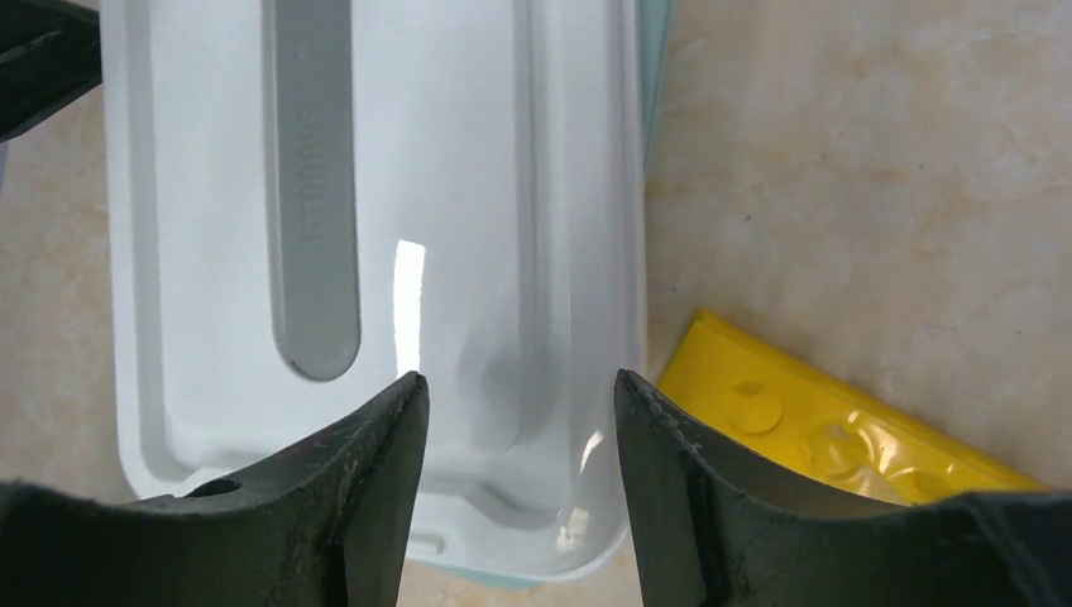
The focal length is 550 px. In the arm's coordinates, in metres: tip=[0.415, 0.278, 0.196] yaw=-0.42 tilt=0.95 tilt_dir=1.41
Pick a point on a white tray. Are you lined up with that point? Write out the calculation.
White tray: pixel (493, 154)
Going straight down, the gripper lands at: (532, 379)
Gap right in the picture ≈ -0.009 m
Gap up in the picture ≈ 0.065 m
Picture right, in the arm's axes = (cos(yaw), sin(yaw)) = (cos(-0.42), sin(-0.42)) = (0.913, -0.408)
Picture up, in the arm's axes = (-sin(yaw), cos(yaw)) = (0.408, 0.913)
Move = gap right × picture right + gap up × picture up = -0.009 × (0.913, -0.408) + 0.065 × (0.408, 0.913) = (0.018, 0.063) m
Goal = tip + move = (0.415, 0.278) + (0.018, 0.063) = (0.433, 0.341) m
Length of the move = √(0.018² + 0.063²) = 0.066 m
Lined up (within 0.02 m)? 0.066 ≥ 0.02, so no
